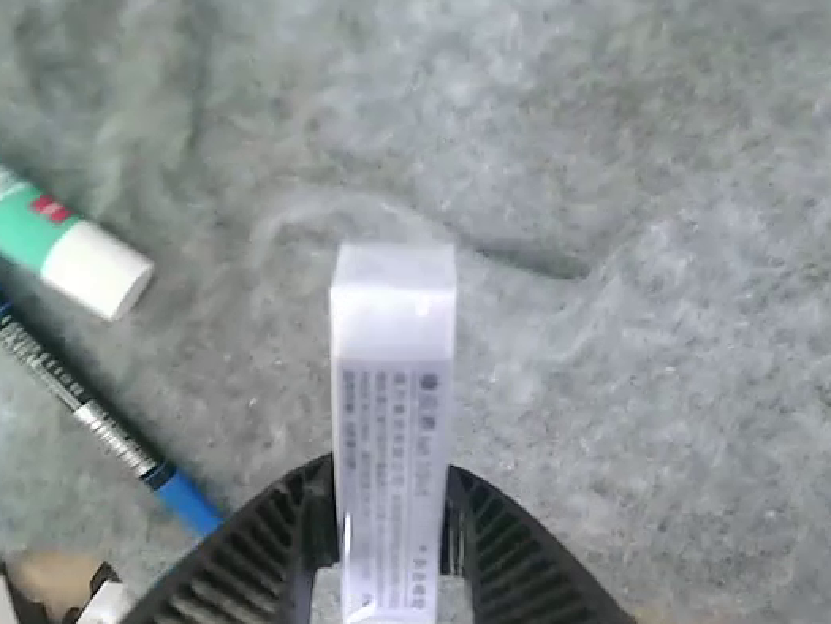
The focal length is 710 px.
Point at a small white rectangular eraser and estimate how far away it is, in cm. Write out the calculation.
Position in the image: (391, 415)
Endpoints: (333, 435), (447, 435)
Size in pixels = 447 - 333 = 114 px
Real size: about 1.8 cm
Distance from the camera = focal length * real size / size in pixels = 710 * 1.8 / 114 = 11.2 cm
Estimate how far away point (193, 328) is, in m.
0.216
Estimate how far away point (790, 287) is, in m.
0.201
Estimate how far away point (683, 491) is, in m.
0.225
